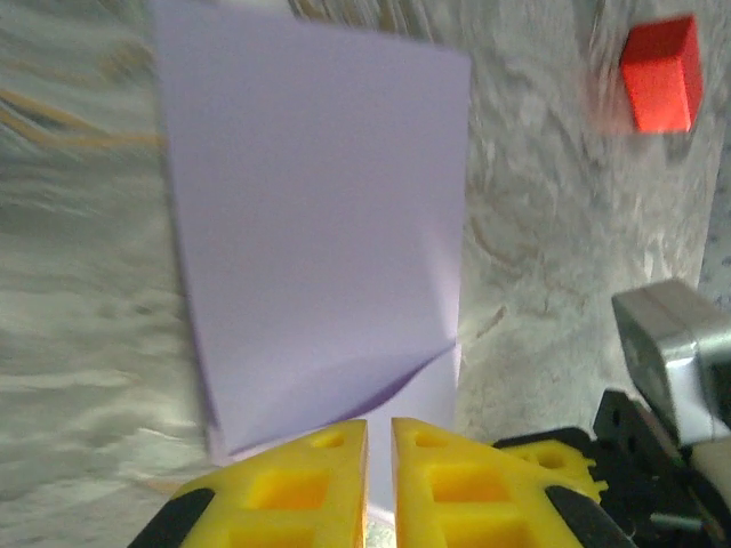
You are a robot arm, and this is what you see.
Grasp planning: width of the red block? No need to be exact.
43 millimeters

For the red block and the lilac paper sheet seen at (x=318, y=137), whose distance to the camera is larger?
The red block

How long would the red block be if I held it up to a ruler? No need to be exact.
65 millimeters

